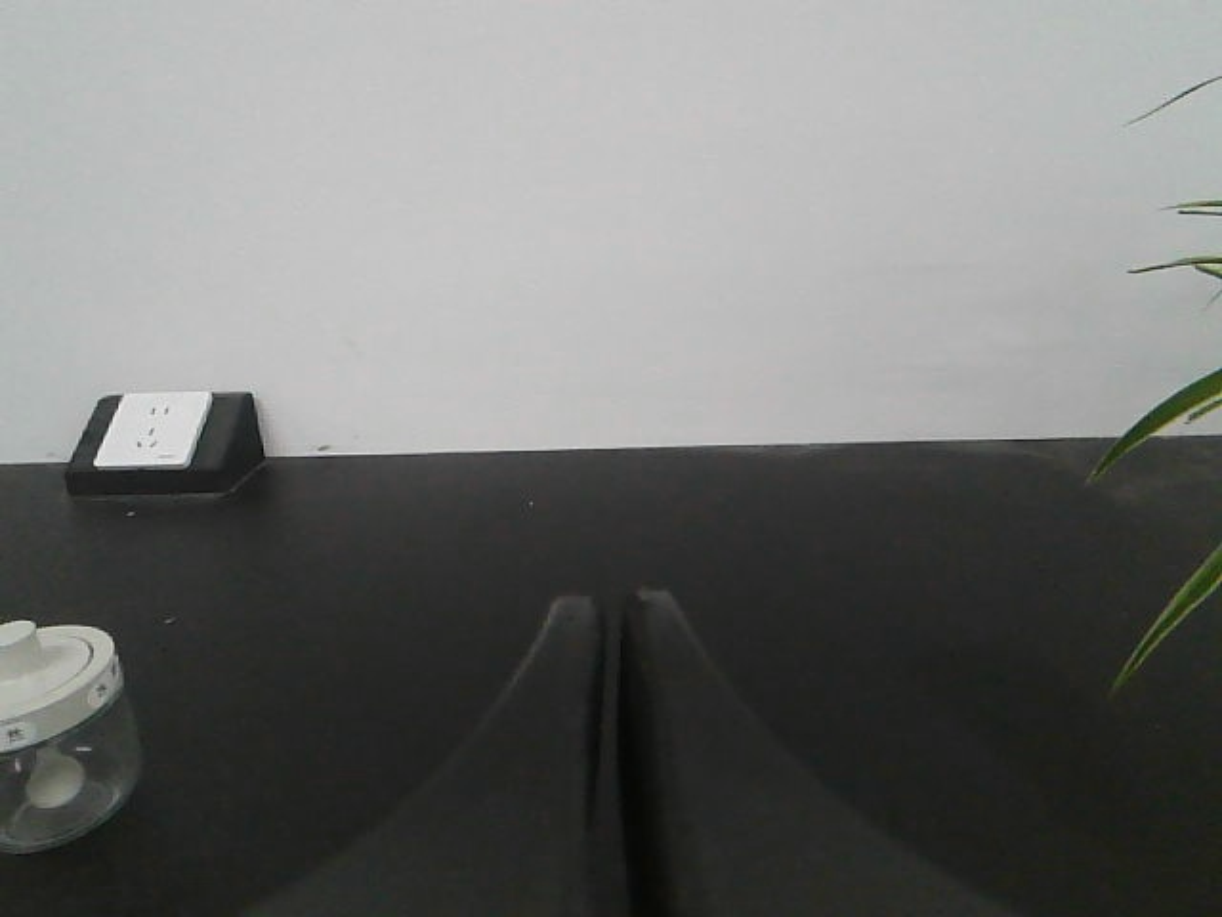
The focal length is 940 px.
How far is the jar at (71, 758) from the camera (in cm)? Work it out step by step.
Physical size ~ 9.9 cm
Edges: (71, 625), (71, 841)
Size in the image = 841 - 625 = 216 px
Depth = focal length * physical size / size in the image = 940 * 9.9 / 216 = 43.1 cm
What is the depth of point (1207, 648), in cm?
55.8
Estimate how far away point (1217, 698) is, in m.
0.51
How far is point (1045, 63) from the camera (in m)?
0.79
